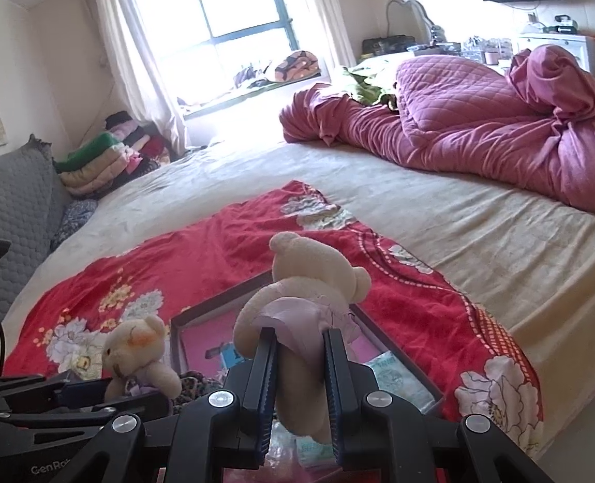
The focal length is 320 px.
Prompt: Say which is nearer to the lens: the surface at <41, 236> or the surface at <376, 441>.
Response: surface at <376, 441>

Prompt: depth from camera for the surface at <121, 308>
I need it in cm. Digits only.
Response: 57.1

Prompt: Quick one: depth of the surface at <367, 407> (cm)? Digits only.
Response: 7.2

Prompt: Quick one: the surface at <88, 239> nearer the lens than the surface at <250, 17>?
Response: Yes.

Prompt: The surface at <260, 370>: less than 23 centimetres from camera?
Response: Yes.

